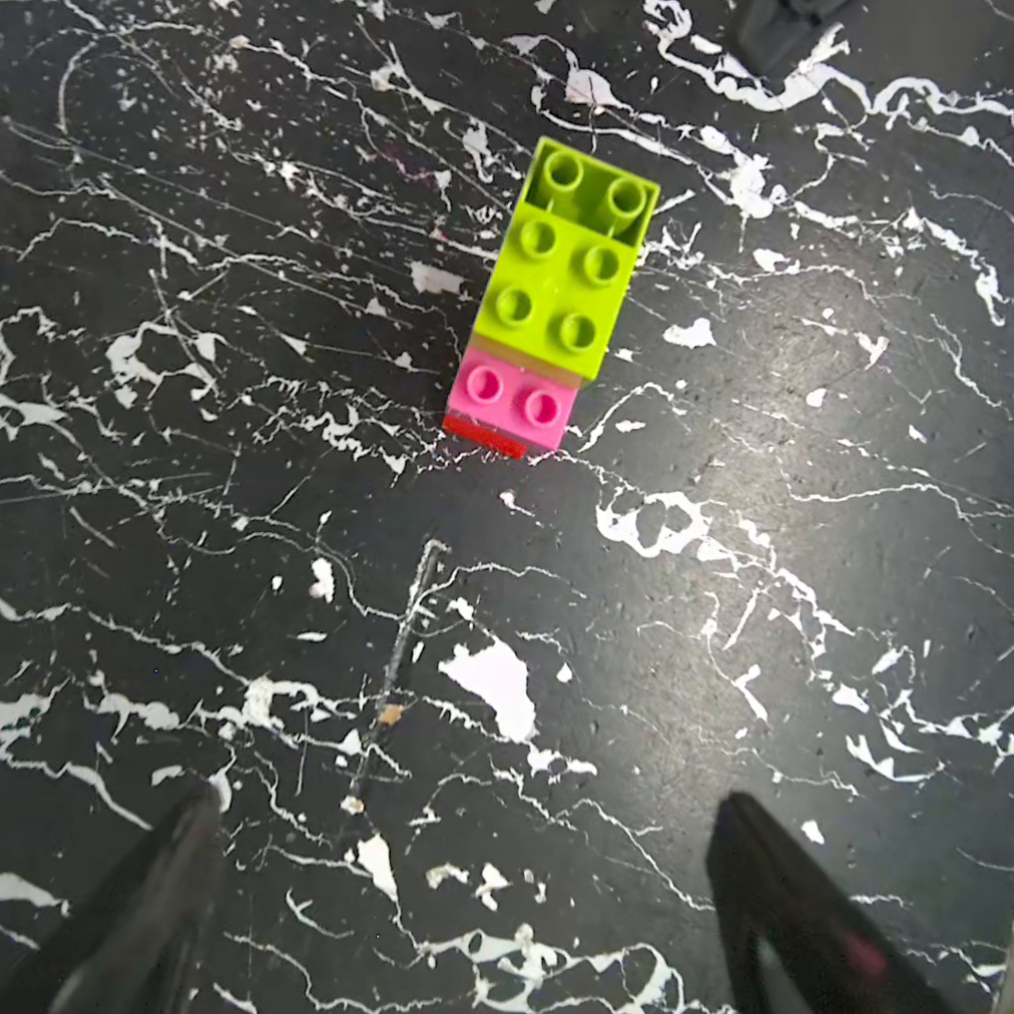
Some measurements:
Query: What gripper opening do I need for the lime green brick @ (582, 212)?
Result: I'd estimate 3.0 cm.
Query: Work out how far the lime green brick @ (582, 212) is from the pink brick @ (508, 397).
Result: It's about 4.7 cm.
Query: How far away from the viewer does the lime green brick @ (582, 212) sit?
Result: Somewhere near 16.7 cm.
